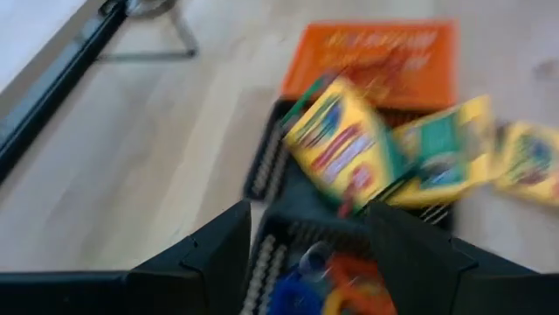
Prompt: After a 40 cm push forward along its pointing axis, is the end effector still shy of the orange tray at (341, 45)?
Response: No.

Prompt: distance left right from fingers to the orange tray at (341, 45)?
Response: 5.7 cm right.

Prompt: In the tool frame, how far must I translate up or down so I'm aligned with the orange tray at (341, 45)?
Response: 6.9 cm up.

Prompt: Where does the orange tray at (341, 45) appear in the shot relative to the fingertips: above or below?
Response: Above.

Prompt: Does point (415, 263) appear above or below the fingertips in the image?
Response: Below.

